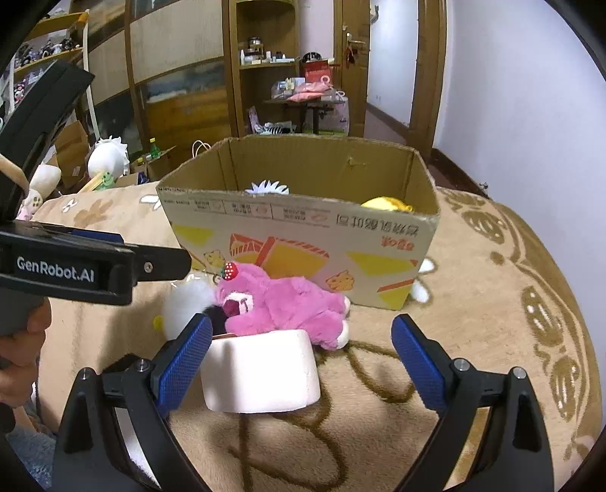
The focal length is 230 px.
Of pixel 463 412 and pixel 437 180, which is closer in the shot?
pixel 463 412

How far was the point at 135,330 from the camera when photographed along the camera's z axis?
19.0cm

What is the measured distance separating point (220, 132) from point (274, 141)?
122.5cm

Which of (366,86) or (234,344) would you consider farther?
(366,86)

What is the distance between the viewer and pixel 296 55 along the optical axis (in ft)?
3.392

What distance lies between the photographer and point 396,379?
0.509ft

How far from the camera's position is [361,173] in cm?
26.6

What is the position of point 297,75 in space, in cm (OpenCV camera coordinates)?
(-2.8, -107.8, 114.2)

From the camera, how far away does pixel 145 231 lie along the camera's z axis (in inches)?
12.42

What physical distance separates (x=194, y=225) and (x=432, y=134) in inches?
83.93

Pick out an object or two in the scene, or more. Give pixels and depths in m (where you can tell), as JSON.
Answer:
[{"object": "white plush", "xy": [108, 157]}, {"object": "bear", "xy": [288, 307], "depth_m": 0.162}, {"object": "box", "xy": [303, 231], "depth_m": 0.168}, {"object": "white-pink roll", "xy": [261, 371], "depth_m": 0.124}]

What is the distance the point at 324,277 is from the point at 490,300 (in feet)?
0.635

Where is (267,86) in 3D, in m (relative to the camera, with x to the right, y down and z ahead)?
(-0.212, -1.012, 1.169)

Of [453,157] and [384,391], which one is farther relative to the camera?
[453,157]

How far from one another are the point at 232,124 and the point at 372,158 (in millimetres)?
1181

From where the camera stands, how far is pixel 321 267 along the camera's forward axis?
0.191 metres

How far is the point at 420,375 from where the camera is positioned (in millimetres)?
74

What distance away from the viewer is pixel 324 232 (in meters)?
0.164
